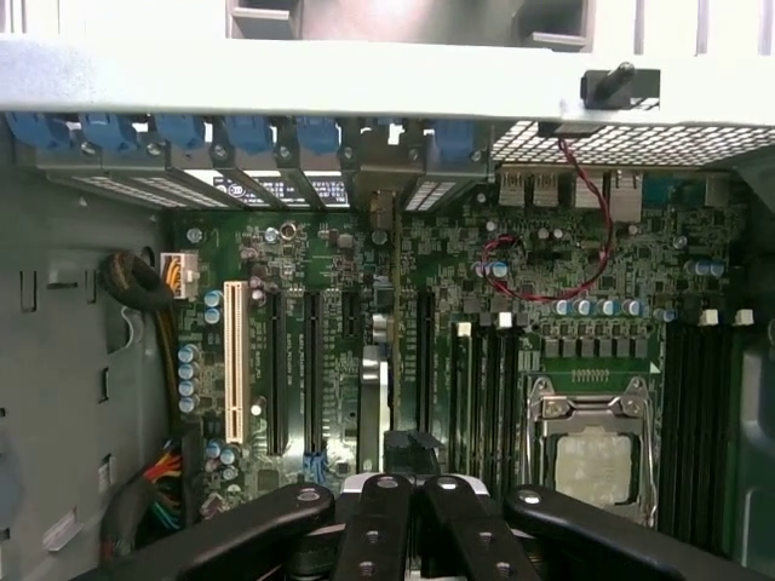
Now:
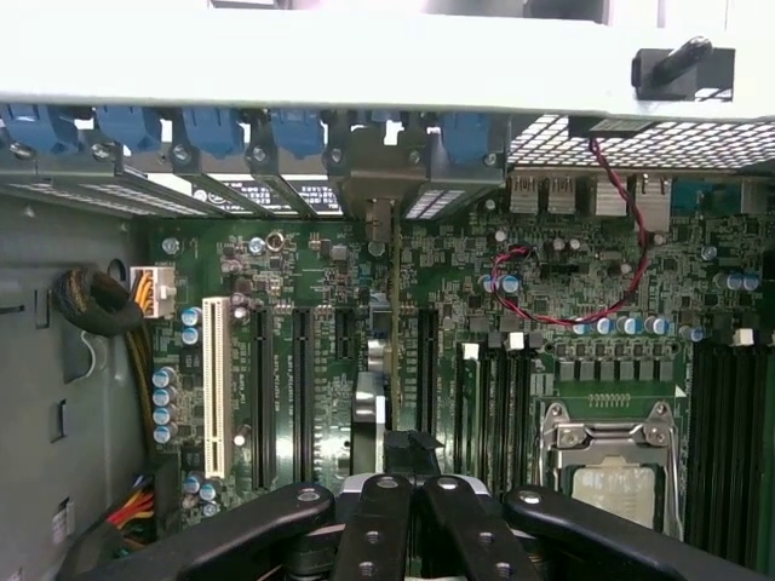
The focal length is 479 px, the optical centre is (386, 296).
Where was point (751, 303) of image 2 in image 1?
[718, 287]
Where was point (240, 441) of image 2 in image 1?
[256, 411]
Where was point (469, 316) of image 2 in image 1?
[462, 299]
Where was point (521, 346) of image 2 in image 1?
[509, 325]
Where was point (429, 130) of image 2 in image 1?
[425, 131]
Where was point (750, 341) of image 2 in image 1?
[715, 321]
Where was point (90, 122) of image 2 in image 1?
[145, 126]
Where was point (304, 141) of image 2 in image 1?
[322, 140]
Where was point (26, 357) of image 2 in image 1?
[79, 327]
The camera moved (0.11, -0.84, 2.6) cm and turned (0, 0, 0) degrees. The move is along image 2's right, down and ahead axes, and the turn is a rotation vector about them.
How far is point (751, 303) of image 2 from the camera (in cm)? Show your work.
Match in image 1: (718, 287)
Lens distortion: small
Corrected for the turn = (718, 287) rotated by (0, 0, 0) degrees = (718, 287)
Shift in x = 718 - 751 = -33 px
Pixels from centre = 718 - 386 = 332 px
Depth = (focal length * move right - pixels from centre * move ahead) / shift = (479 * 0.11 - 332 * 2.6) / (-33) = (52.69 - 863.2) / (-33) = -810.51 / (-33) = 24.6 cm
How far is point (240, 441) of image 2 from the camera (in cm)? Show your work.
Match in image 1: (256, 411)
Lens distortion: small
Corrected for the turn = (256, 411) rotated by (0, 0, 0) degrees = (256, 411)
Shift in y = 411 - 441 = -30 px
Pixels from centre = 411 - 296 = 115 px
Depth = (focal length * move down - pixels from centre * move ahead) / shift = (479 * (-0.84) - 115 * 2.6) / (-30) = (-402.36 - 299) / (-30) = -701.36 / (-30) = 23.4 cm
